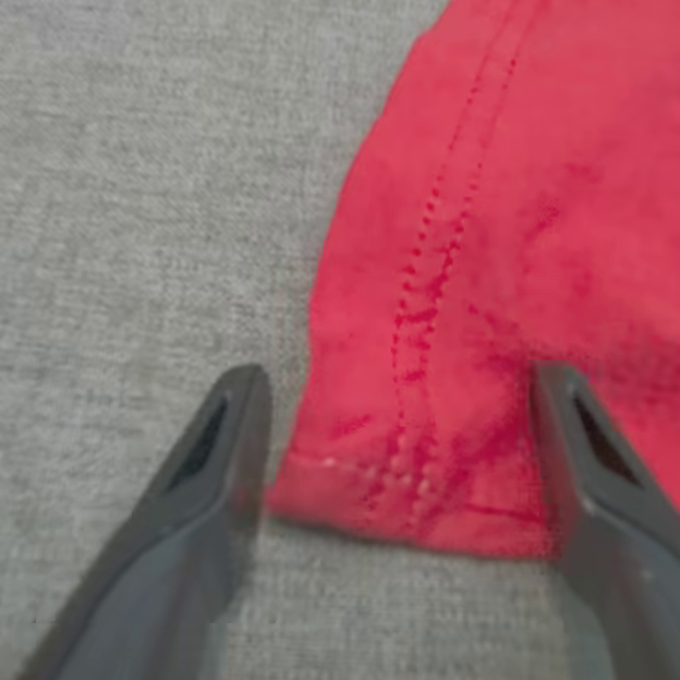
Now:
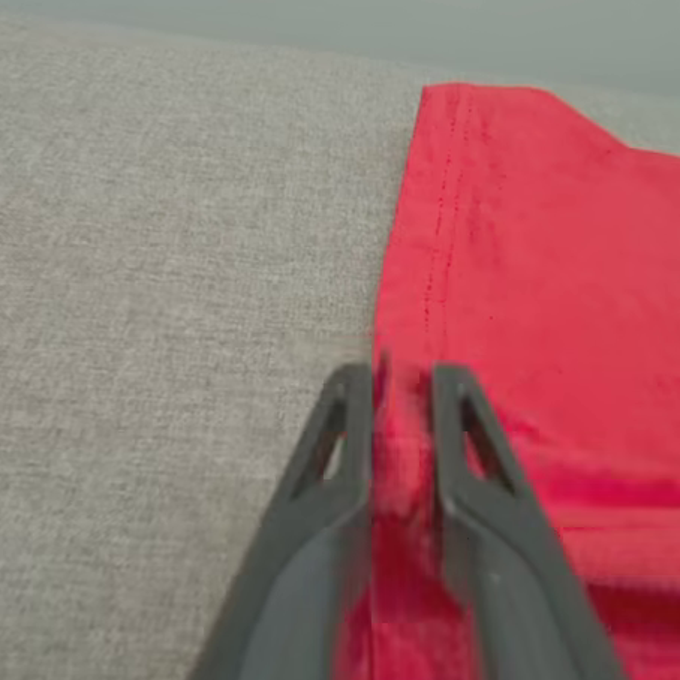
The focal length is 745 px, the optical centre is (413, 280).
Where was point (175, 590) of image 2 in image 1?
out of view
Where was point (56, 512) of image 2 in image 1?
out of view
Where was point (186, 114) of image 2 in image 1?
out of view
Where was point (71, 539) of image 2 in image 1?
out of view
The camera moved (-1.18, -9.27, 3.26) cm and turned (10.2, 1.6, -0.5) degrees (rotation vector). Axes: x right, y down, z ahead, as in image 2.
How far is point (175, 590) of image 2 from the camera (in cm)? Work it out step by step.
Same point in image 1: out of view, so can't triangulate
Estimated depth ≈ 12.5 cm
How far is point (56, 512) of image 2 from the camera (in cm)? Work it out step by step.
Same point in image 1: out of view, so can't triangulate
Estimated depth ≈ 13.2 cm
